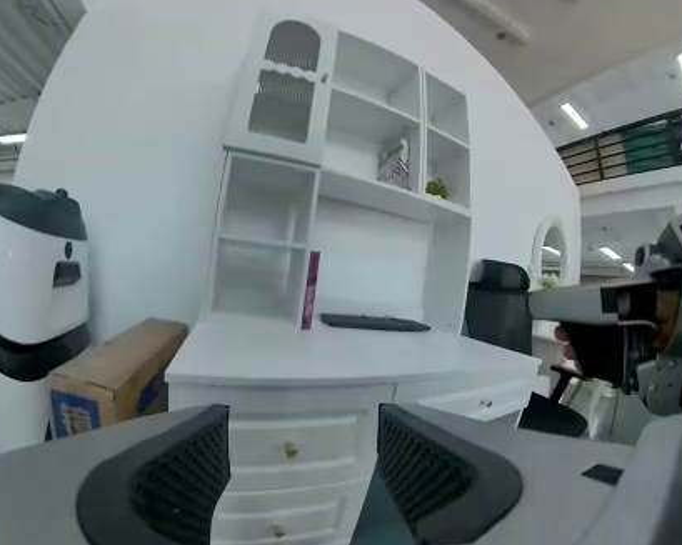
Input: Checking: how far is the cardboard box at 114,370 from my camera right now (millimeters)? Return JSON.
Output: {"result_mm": 369}
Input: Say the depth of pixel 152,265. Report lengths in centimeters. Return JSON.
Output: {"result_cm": 85}
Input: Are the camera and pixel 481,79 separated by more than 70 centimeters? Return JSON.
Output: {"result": true}
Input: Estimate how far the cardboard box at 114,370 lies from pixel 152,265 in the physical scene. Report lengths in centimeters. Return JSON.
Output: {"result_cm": 62}
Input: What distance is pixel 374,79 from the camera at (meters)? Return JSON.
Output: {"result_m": 1.07}
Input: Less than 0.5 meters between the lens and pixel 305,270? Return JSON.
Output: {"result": false}
